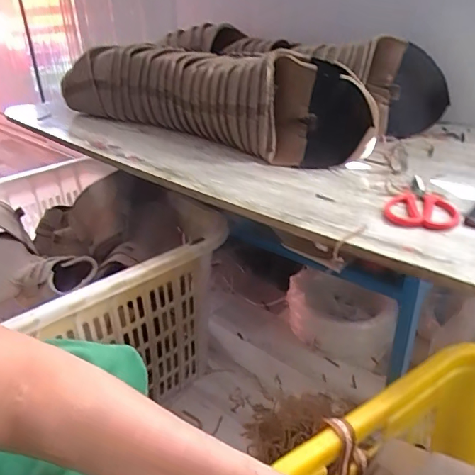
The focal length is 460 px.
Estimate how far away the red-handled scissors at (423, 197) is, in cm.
67.4
